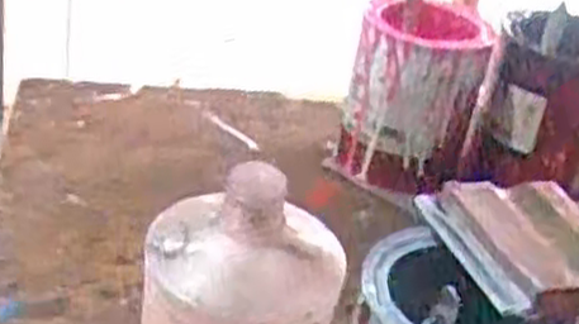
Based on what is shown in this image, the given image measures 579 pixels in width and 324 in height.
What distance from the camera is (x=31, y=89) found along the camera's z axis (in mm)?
904

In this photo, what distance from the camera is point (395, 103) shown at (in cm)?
80.3

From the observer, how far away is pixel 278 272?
14.79 inches

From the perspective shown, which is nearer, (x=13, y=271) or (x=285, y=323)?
(x=285, y=323)

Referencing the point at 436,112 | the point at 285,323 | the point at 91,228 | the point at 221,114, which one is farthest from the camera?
the point at 221,114

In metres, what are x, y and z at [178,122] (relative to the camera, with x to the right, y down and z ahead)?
(-0.105, -0.037, 0.899)

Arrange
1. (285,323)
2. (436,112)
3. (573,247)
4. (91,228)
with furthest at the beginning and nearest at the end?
(436,112) → (91,228) → (573,247) → (285,323)

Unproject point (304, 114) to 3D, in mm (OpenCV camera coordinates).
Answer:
(14, -45, 908)

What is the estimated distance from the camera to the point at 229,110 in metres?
0.928

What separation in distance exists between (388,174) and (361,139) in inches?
1.86

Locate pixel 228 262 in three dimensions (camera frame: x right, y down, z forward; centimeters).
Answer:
(-2.4, 4.0, 37.7)

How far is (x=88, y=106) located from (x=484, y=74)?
365 millimetres

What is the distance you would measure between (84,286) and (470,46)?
362mm

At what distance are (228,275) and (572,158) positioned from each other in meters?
0.564

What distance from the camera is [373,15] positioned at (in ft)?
2.718

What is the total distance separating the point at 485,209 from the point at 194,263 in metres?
0.197

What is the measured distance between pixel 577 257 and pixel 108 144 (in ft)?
1.523

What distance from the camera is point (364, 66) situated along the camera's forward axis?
814 mm

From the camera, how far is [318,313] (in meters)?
0.383

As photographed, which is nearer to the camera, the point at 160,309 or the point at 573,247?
the point at 160,309

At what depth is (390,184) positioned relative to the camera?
85.5cm

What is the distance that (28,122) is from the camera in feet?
2.945
